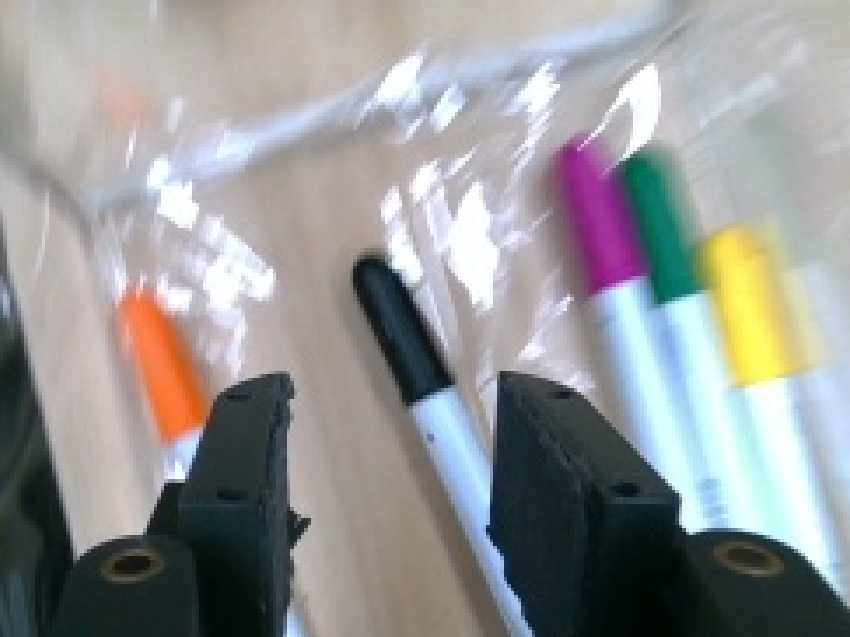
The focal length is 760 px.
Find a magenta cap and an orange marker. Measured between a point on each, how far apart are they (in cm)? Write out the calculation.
Magenta cap: at (610, 250), depth ≈ 22.0 cm
Orange marker: at (155, 348), depth ≈ 22.3 cm
Offset in the image plane ≈ 13.5 cm
Depth offset = 22.3 - 22.0 = 0.3 cm
Distance = √(offset in the image plane² + depth offset²) = √(13.5² + 0.3²) = 13.5 cm
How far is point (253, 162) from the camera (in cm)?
24.0
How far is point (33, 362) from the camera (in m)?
0.237
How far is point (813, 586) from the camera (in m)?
0.065
